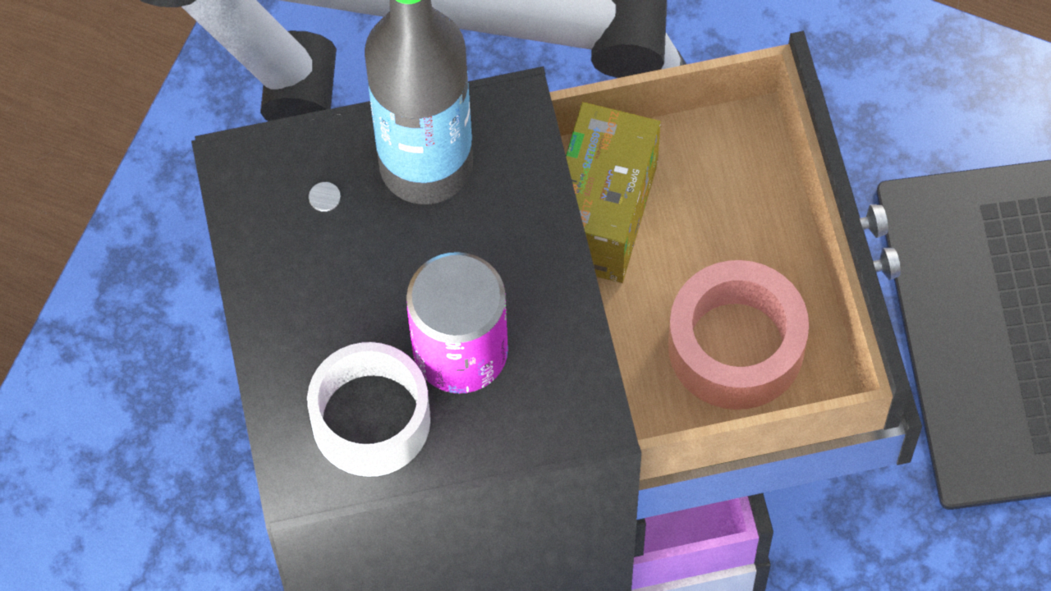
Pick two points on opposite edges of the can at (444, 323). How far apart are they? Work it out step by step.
Real size ≈ 7.2 cm
Edge pixels: (409, 326), (506, 319)
Apparent size = sqrt((506 - 409)^2 + (326 - 319)^2) = 97 px
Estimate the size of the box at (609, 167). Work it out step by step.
Real size ≈ 11.9 cm
Edge pixels: (589, 248), (623, 111)
Apparent size = sqrt((623 - 589)^2 + (248 - 111)^2) = 141 px
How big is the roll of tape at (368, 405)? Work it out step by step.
Real size ≈ 10.1 cm
Edge pixels: (356, 344), (382, 474)
Apparent size = sqrt((382 - 356)^2 + (474 - 344)^2) = 133 px
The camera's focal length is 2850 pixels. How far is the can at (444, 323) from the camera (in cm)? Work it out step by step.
Depth = focal length * real size / apparent size = 2850 * 7.2 / 97 = 211.5 cm
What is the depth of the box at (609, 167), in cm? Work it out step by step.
Depth = focal length * real size / apparent size = 2850 * 11.9 / 141 = 240.5 cm
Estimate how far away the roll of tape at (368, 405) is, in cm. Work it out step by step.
Depth = focal length * real size / apparent size = 2850 * 10.1 / 133 = 216.4 cm
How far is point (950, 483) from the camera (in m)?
2.687
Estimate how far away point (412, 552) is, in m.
2.295
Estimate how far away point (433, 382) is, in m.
2.215
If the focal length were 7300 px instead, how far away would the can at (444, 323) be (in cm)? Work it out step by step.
Depth = focal length * real size / apparent size = 7300 * 7.2 / 97 = 541.9 cm
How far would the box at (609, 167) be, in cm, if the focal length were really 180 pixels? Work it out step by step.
Depth = focal length * real size / apparent size = 180 * 11.9 / 141 = 15.2 cm
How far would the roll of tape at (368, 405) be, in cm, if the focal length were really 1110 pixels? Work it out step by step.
Depth = focal length * real size / apparent size = 1110 * 10.1 / 133 = 84.3 cm
